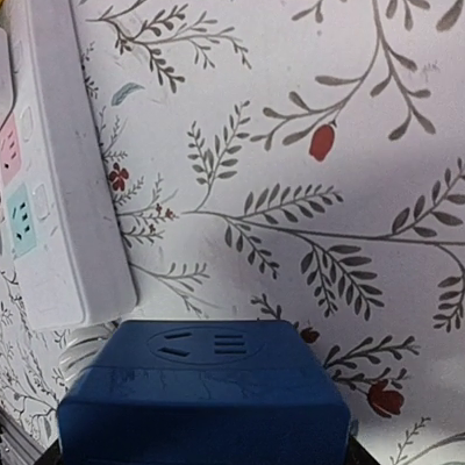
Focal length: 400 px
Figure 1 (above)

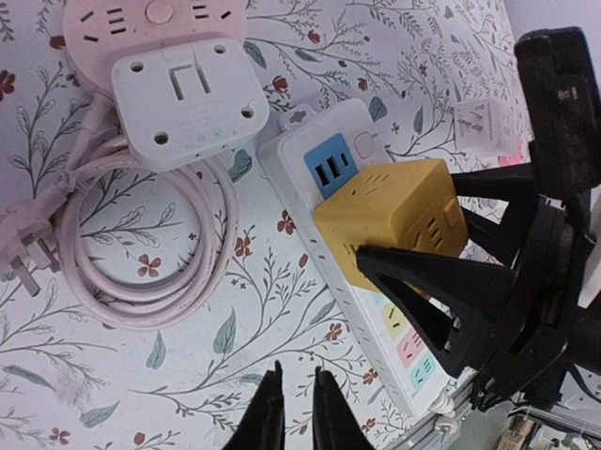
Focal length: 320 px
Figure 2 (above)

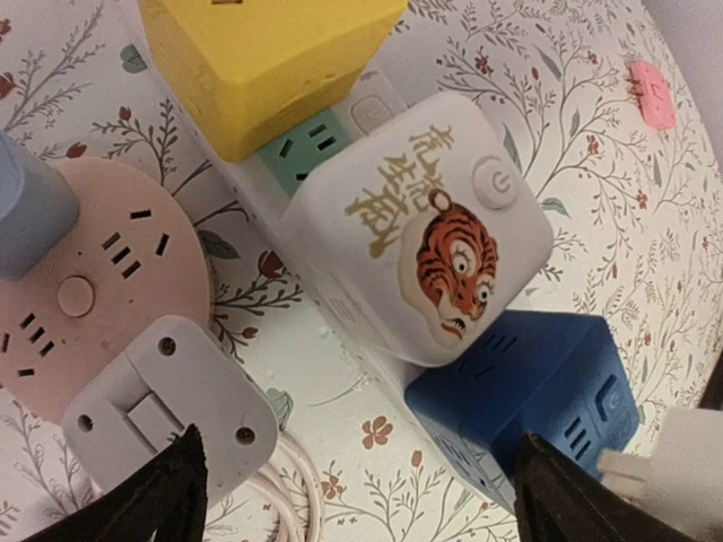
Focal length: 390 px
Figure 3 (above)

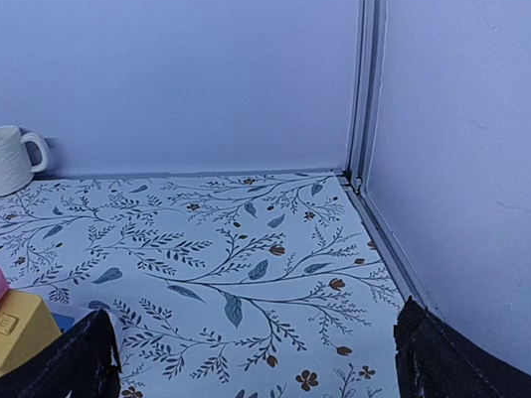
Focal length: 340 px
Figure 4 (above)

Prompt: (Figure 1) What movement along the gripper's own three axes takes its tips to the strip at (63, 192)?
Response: Left: 6.0 cm, up: 3.9 cm and forward: 9.8 cm.

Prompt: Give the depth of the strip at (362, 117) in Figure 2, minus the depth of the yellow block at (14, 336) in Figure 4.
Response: 6.6 cm.

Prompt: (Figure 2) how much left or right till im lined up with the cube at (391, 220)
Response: Right: 4.0 cm.

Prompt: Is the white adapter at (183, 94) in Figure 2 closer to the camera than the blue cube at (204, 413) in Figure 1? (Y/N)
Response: N.

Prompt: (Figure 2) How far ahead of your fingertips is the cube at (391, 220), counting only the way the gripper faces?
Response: 6.1 cm.

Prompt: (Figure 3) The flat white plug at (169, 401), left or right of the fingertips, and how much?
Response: Left: 5.7 cm.

